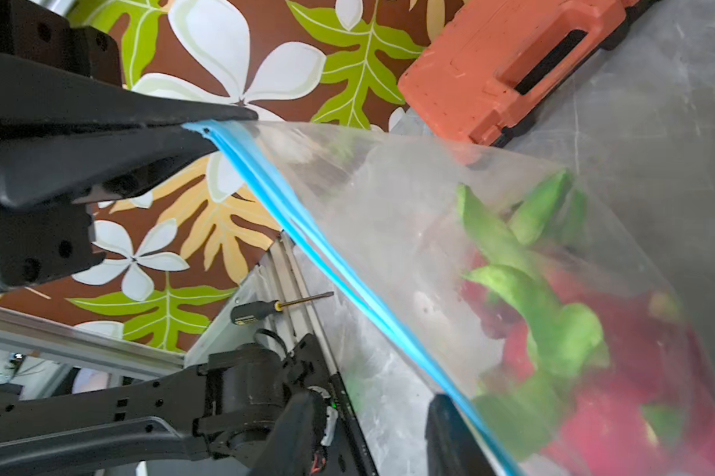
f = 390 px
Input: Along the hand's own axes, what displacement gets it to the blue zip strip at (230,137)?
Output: Left 4.6 centimetres, then up 4.5 centimetres, then forward 6.2 centimetres
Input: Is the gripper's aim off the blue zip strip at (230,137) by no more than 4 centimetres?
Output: No
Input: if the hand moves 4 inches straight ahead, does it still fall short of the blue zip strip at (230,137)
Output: No
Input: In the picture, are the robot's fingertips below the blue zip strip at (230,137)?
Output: Yes
